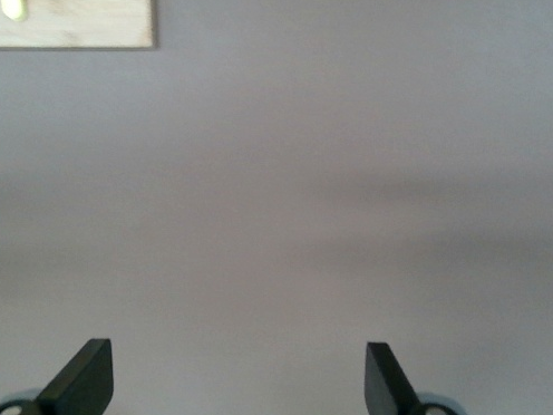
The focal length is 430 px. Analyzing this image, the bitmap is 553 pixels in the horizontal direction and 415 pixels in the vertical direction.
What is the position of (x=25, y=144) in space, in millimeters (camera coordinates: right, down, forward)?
(-331, -83, 557)

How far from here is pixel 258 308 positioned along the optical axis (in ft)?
2.00

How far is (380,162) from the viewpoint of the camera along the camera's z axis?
1.811 ft

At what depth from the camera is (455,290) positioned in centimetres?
59.5

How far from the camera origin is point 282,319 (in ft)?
2.01

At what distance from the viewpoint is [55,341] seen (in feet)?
2.08

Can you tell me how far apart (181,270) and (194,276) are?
0.066 ft

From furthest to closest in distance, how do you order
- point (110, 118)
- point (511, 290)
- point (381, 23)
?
point (511, 290), point (110, 118), point (381, 23)

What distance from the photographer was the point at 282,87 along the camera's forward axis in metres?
0.53

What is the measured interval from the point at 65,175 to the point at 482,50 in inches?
21.72

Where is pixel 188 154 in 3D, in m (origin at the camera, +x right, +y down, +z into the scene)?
(-0.113, -0.069, 0.556)

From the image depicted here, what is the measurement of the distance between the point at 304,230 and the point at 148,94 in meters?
0.27

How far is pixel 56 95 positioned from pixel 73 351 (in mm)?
369

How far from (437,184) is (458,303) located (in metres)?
0.17

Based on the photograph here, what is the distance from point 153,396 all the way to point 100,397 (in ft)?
1.87

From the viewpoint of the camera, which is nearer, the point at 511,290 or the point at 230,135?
the point at 230,135

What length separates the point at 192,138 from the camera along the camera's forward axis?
0.55 meters

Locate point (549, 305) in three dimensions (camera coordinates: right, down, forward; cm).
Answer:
(37.4, 13.4, 59.6)

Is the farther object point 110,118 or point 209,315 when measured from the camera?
point 209,315

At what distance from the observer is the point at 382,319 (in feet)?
2.00

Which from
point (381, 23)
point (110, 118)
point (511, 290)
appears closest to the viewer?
point (381, 23)

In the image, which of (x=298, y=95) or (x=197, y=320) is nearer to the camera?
(x=298, y=95)

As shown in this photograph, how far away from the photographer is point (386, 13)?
1.659 ft
